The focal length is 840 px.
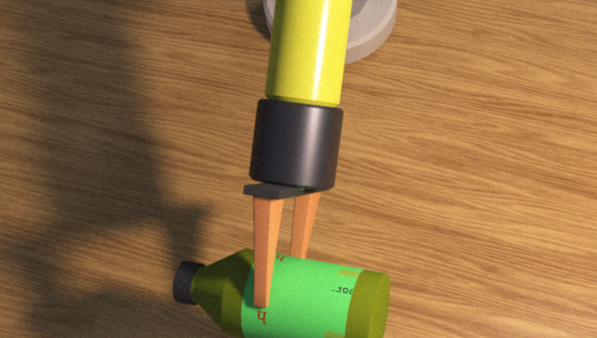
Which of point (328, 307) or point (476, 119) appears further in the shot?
point (476, 119)

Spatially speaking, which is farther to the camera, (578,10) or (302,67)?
(578,10)

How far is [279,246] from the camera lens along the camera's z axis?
76.7 centimetres

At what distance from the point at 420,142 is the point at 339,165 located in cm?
8.0

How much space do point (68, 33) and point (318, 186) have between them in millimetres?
442

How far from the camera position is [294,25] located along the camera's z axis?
54.6 cm

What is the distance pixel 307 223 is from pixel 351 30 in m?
0.273

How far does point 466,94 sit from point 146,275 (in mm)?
347

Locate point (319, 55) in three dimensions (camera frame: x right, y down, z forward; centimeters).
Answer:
(1.4, -7.3, 54.7)

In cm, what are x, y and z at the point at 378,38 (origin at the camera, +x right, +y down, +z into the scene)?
(7.9, -12.7, 82.5)

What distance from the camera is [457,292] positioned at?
0.737 meters

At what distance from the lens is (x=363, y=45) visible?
81.5cm

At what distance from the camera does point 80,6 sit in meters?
0.894

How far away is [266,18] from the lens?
0.846 m

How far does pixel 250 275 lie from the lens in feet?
1.839

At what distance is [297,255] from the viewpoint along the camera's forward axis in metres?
0.609

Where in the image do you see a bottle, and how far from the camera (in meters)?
[292,298], 0.547 meters
